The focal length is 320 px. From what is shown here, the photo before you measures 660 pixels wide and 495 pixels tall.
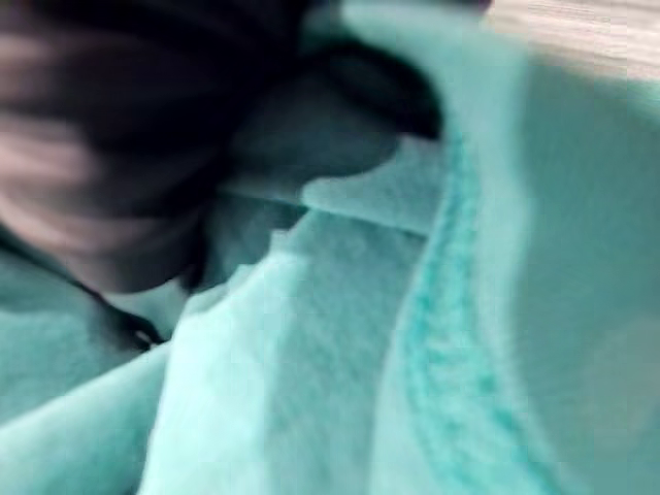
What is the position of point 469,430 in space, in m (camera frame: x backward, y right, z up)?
(-0.047, 0.021, -0.024)

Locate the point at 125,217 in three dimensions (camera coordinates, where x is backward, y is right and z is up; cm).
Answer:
(-6.8, -4.1, 1.0)

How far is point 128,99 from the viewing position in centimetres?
5.2

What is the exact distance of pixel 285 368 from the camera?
5.2cm

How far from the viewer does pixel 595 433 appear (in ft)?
0.127

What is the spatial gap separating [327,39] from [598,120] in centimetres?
4.8

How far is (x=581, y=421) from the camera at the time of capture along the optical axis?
40 mm

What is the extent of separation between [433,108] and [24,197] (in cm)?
8.8

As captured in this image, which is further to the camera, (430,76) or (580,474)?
(430,76)

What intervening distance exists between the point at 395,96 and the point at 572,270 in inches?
1.76

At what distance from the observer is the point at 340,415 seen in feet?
0.158

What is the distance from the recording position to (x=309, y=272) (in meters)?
0.061

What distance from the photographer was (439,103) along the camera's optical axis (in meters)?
0.061

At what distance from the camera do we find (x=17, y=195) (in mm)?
71

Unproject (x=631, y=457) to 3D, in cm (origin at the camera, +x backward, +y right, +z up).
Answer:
(-3.5, 3.5, -2.1)

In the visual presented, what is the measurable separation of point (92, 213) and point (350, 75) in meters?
0.058

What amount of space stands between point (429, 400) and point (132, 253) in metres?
0.068

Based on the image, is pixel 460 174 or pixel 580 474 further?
pixel 460 174

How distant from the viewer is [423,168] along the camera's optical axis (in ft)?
0.199
